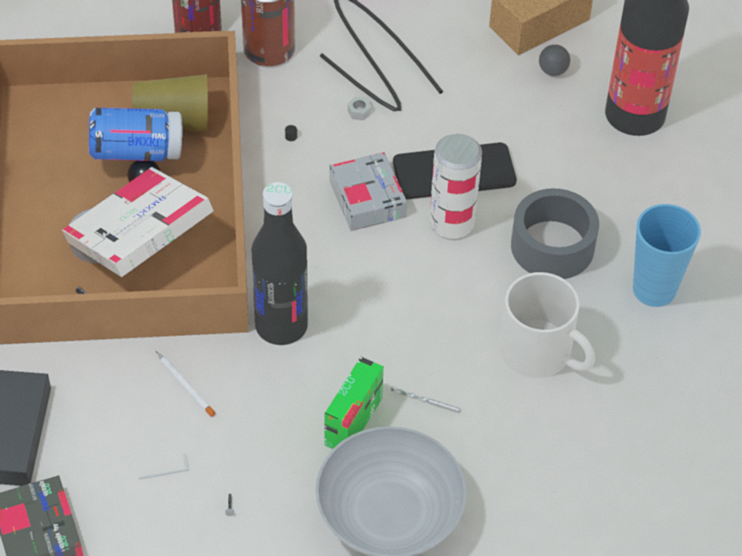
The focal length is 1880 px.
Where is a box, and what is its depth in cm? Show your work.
Position in the image: (137, 221)
Edges: (88, 255), (185, 186)
Span in pixels = sqrt((185 - 88)**2 + (255 - 186)**2) = 119 px
True span ~ 13.6 cm
Depth = focal length * true span / span in pixels = 1880 * 13.6 / 119 = 214.9 cm
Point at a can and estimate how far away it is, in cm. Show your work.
Position in the image: (455, 185)
Edges: (432, 184), (477, 188)
Span in pixels = sqrt((477 - 432)**2 + (188 - 184)**2) = 45 px
True span ~ 5.2 cm
Depth = focal length * true span / span in pixels = 1880 * 5.2 / 45 = 217.2 cm
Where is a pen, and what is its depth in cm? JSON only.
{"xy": [186, 385], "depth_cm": 206.2}
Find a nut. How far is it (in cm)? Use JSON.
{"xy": [359, 113], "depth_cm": 230.1}
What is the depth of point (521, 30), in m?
2.35
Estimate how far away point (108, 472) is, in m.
2.00
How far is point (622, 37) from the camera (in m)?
2.20
